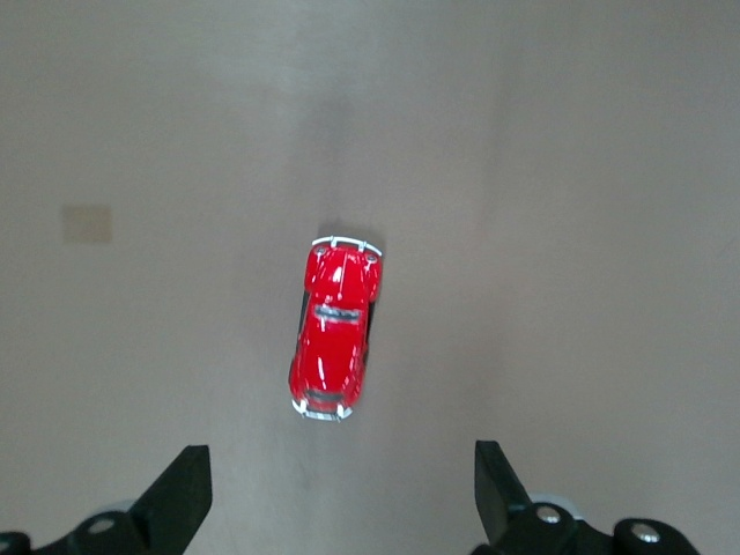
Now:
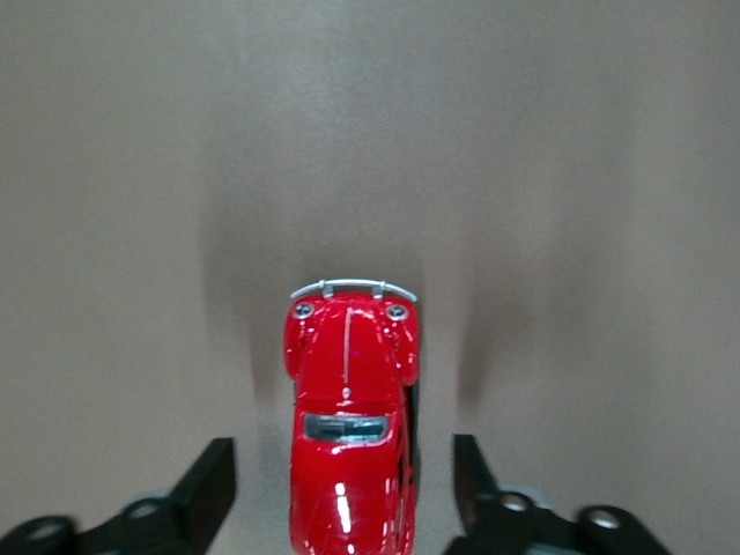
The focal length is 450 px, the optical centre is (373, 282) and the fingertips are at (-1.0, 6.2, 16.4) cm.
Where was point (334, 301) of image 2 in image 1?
[337, 249]
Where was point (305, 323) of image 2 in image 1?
[320, 259]
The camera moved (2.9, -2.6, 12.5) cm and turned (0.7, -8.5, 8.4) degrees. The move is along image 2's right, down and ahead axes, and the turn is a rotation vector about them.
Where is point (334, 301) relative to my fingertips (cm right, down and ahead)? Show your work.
Same point in image 1: (337, 249)
Lens distortion: small
Corrected for the turn = (337, 249) rotated by (-0.7, 8.5, -8.4) degrees = (400, 255)
Parallax in x = 400 - 334 = 66 px
Pixels from centre = 400 - 373 = 27 px
Depth = (focal length * move right - pixels from centre * move ahead) / parallax = (450 * 2.9 - 27 * 12.5) / 66 = (1305 - 337.5) / 66 = 967.5 / 66 = 14.7 cm
Right of the camera = (x - centre x) * depth / focal length = (334 - 373) * 14.7 / 450 = -1.3 cm
Down from the camera = (y - centre y) * depth / focal length = (301 - 282) * 14.7 / 450 = 0.6 cm
From the fingertips = (right, down, depth) - fingertips = (-1.3, 0.6, 14.7) - (-1.0, 6.2, 16.4) = (-0.3, -5.6, -1.7) cm
Between the fingers? no
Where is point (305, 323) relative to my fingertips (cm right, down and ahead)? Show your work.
Same point in image 1: (320, 259)
Lens distortion: small
Corrected for the turn = (320, 259) rotated by (-0.7, 8.5, -8.4) degrees = (384, 268)
Parallax in x = 384 - 305 = 79 px
Pixels from centre = 384 - 373 = 11 px
Depth = (focal length * move right - pixels from centre * move ahead) / parallax = (450 * 2.9 - 11 * 12.5) / 79 = (1305 - 137.5) / 79 = 1167.5 / 79 = 14.8 cm
Right of the camera = (x - centre x) * depth / focal length = (305 - 373) * 14.8 / 450 = -2.2 cm
Down from the camera = (y - centre y) * depth / focal length = (323 - 282) * 14.8 / 450 = 1.3 cm
From the fingertips = (right, down, depth) - fingertips = (-2.2, 1.3, 14.8) - (-1.0, 6.2, 16.4) = (-1.2, -4.9, -1.6) cm
Between the fingers? no
